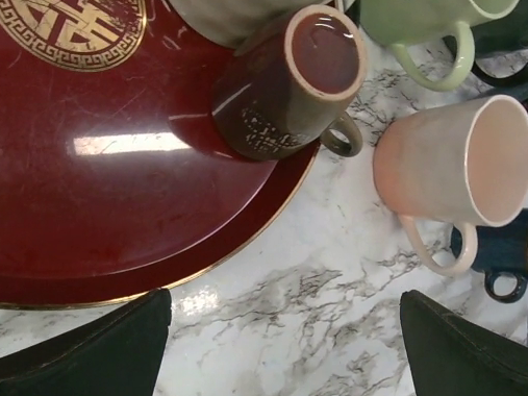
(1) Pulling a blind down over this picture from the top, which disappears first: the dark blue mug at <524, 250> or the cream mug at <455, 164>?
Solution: the cream mug
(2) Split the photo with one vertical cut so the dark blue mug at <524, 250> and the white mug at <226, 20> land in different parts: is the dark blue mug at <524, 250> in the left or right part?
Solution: right
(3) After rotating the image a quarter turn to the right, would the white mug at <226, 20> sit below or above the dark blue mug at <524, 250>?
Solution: above
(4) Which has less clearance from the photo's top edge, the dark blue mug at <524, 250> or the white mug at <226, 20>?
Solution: the white mug
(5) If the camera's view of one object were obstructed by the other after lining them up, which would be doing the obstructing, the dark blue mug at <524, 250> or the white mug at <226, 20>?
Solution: the white mug
